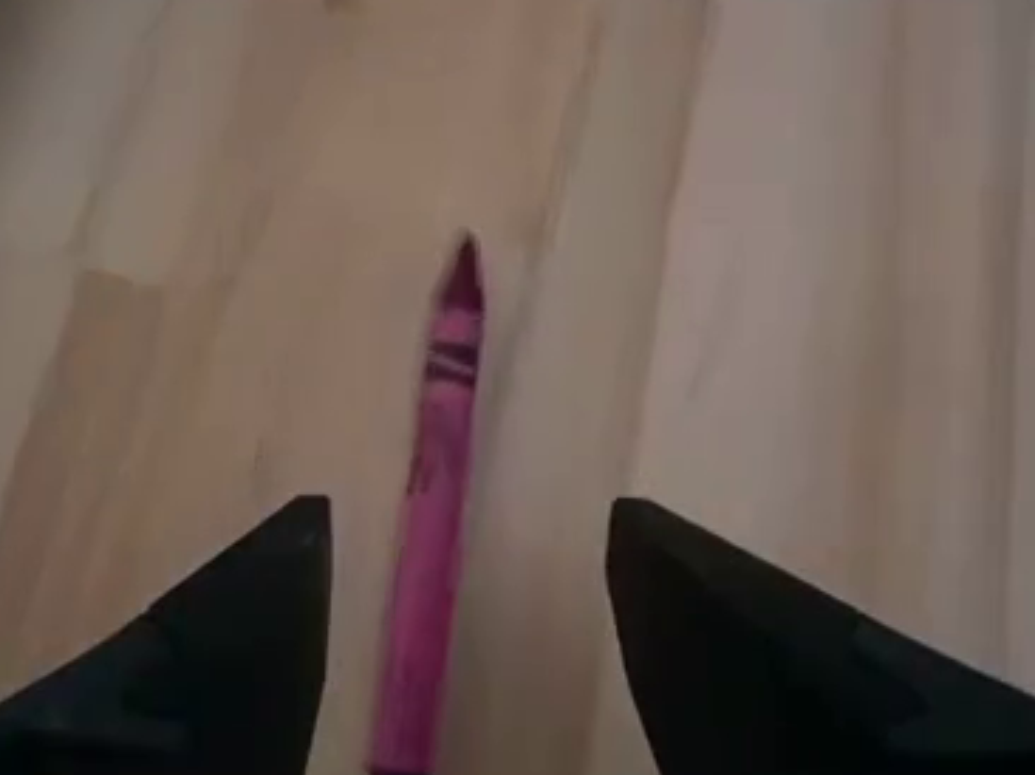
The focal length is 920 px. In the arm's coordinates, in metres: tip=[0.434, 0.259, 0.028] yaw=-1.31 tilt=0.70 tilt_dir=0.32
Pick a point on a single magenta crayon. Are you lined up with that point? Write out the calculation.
Single magenta crayon: at (425, 533)
Going straight down, the gripper lands at: (474, 578)
Gap right in the picture ≈ -0.007 m
Gap up in the picture ≈ 0.006 m
Picture right, in the arm's axes = (cos(yaw), sin(yaw)) = (cos(-1.31), sin(-1.31)) = (0.258, -0.966)
Picture up, in the arm's axes = (-sin(yaw), cos(yaw)) = (0.966, 0.258)
Move = gap right * picture right + gap up * picture up = -0.007 * (0.258, -0.966) + 0.006 * (0.966, 0.258) = (0.004, 0.008) m
Goal = tip + move = (0.434, 0.259) + (0.004, 0.008) = (0.438, 0.267) m
Distance to move = sqrt(0.004^2 + 0.008^2) = 0.009 m
Lined up (within 0.02 m)? 0.009 < 0.02, so yes
